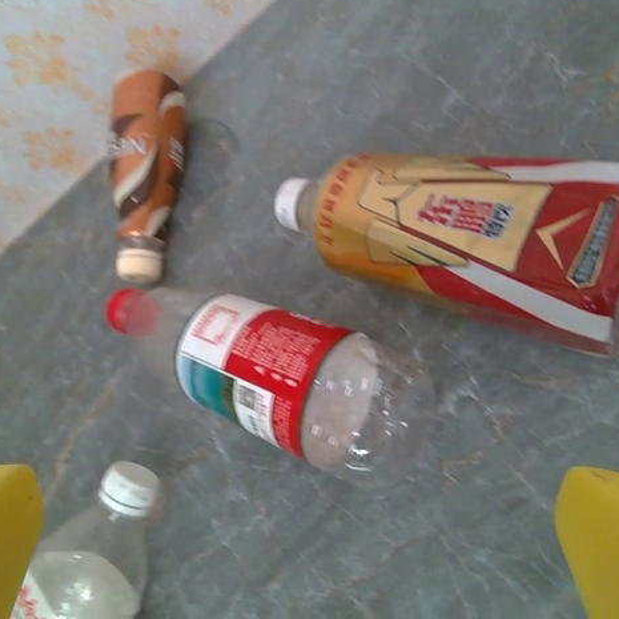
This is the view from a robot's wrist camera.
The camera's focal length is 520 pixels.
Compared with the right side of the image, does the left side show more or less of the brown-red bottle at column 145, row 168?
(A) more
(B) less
(A) more
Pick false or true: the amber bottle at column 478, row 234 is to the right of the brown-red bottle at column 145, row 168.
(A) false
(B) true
(B) true
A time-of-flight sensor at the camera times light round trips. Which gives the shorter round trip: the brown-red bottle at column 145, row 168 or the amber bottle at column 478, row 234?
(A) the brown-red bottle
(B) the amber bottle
(B) the amber bottle
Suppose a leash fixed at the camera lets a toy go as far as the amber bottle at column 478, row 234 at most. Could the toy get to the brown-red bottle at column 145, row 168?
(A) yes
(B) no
(B) no
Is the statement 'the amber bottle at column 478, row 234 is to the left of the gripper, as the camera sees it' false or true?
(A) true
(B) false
(B) false
